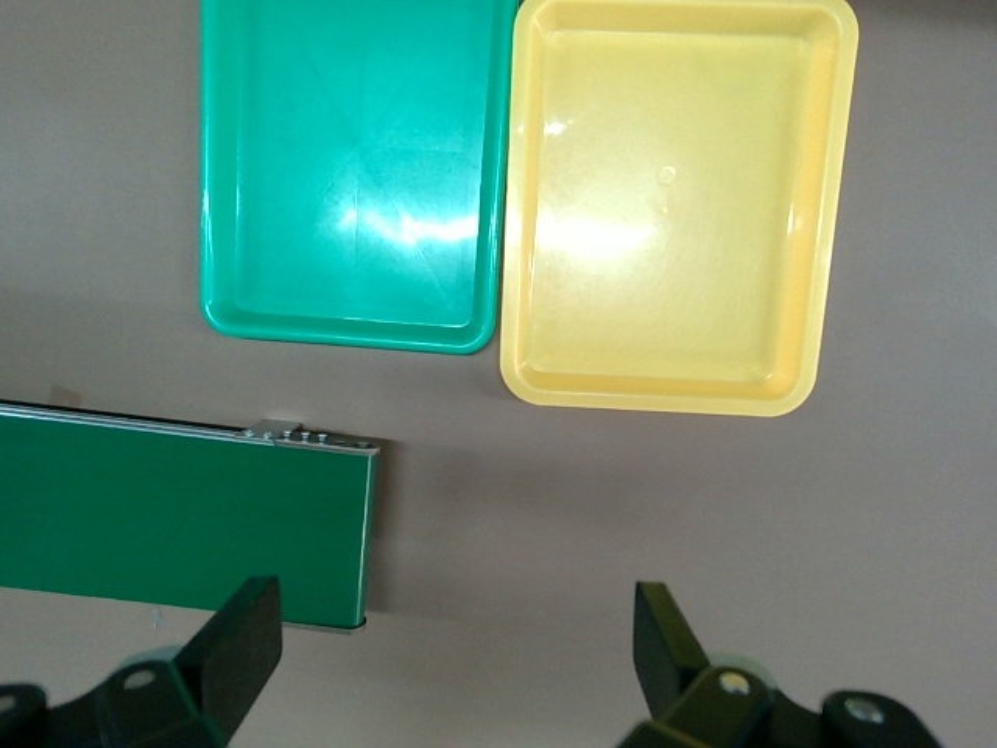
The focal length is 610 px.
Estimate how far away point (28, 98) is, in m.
0.514
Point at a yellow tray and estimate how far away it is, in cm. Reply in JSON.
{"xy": [676, 148], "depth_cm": 50.3}
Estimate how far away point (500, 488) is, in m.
0.552
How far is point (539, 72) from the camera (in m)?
0.491
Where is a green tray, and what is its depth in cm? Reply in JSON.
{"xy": [354, 128], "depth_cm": 51.0}
